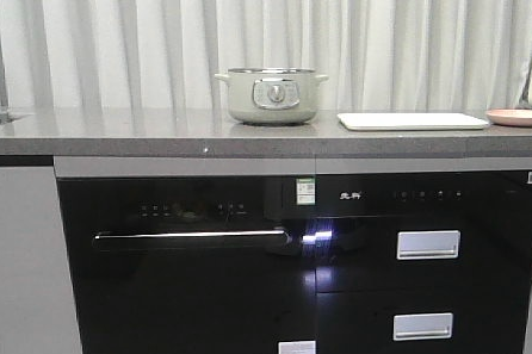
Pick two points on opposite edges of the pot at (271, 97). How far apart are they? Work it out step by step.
Actual span ≈ 13.6 cm
Edge pixels: (271, 68), (271, 123)
Span in pixels = 123 - 68 = 55 px
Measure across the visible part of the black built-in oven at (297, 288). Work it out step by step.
Actual span ≈ 116.2 cm
Edge pixels: (74, 293), (529, 284)
Span in pixels = √((529 - 74)² + (293 - 284)²) = 455 px
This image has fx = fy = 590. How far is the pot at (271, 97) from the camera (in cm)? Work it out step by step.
Depth = focal length · actual span / span in pixels = 590 · 13.6 / 55 = 145.9 cm
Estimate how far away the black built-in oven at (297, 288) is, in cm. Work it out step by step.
Depth = focal length · actual span / span in pixels = 590 · 116.2 / 455 = 150.7 cm
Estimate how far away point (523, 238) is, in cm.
155.2
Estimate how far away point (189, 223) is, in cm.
140.7
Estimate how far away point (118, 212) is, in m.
1.370
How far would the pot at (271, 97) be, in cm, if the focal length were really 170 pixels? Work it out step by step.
Depth = focal length · actual span / span in pixels = 170 · 13.6 / 55 = 42.0 cm
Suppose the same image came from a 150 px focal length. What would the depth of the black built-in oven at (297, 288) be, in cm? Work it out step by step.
Depth = focal length · actual span / span in pixels = 150 · 116.2 / 455 = 38.3 cm
